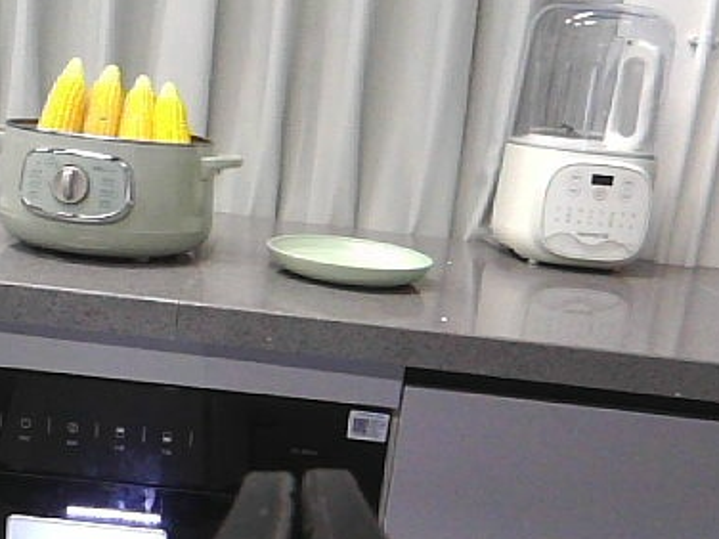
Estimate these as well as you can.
By my estimate, pixel (x=576, y=27) is 1.4 m from the camera.
Of pixel (x=559, y=50) and pixel (x=553, y=518), the one with the larger depth is pixel (x=559, y=50).
Pixel (x=482, y=27) has a depth from the camera of 1.5 m.
From the lens, pixel (x=312, y=86) is about 1.5 m away.
The distance separating pixel (x=482, y=27) and pixel (x=117, y=249) is roughly 0.8 m.
Pixel (x=117, y=249) sits 1.0 m from the camera.
distance from pixel (x=576, y=27) to pixel (x=553, y=518) is roughly 0.7 m
